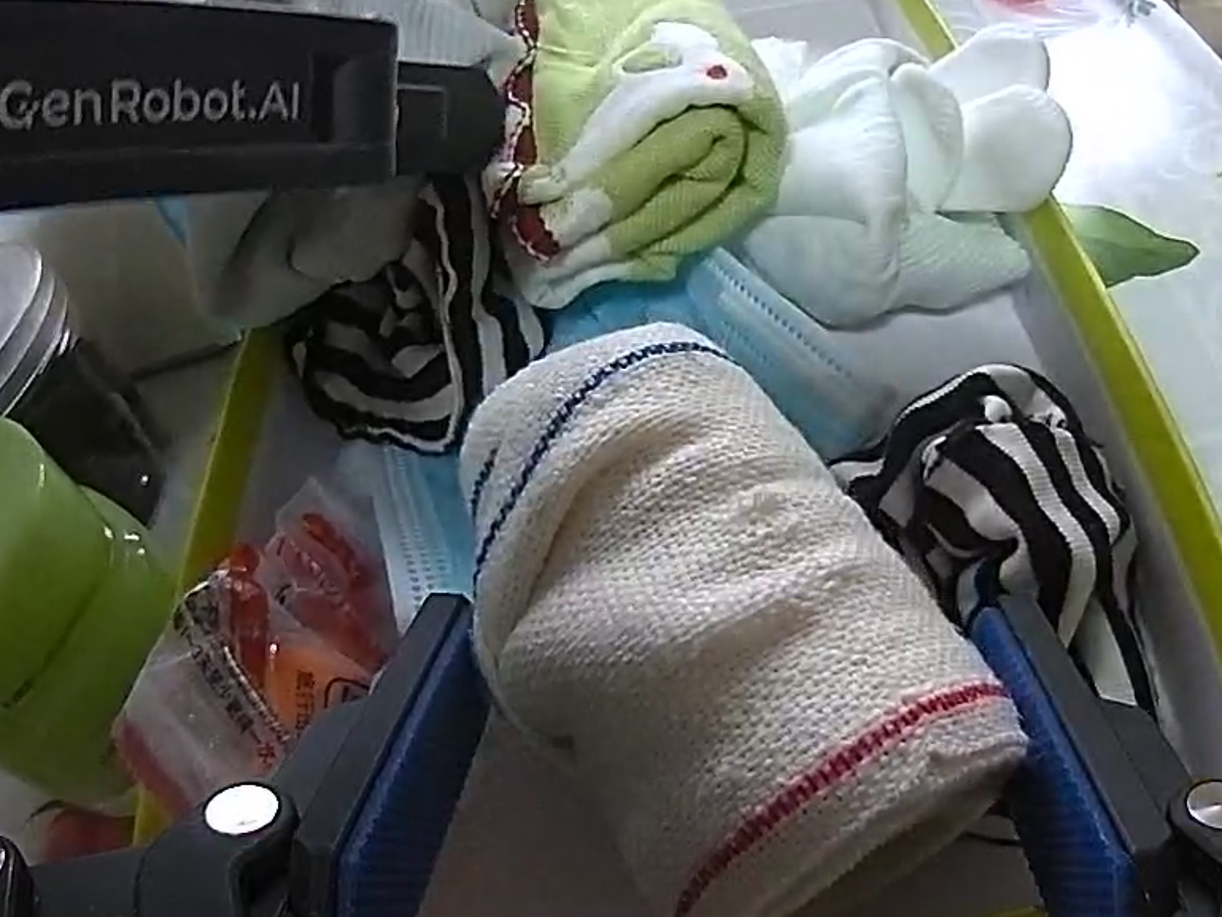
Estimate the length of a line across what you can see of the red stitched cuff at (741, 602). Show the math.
Actual size: about 4.4 cm
Edges: (547, 743), (864, 514)
Size in the image = sqrt((864 - 547)^2 + (743 - 514)^2) = 391 px
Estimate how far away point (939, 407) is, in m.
0.140
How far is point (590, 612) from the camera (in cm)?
10.0
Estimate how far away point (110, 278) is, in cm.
20.5
